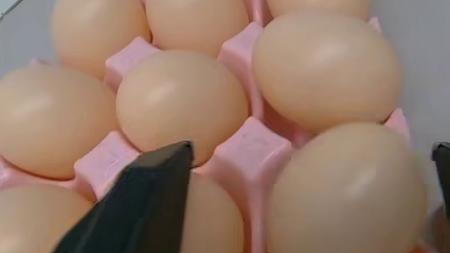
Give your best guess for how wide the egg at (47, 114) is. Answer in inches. 1.4 in
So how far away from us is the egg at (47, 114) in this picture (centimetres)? 12.5 cm
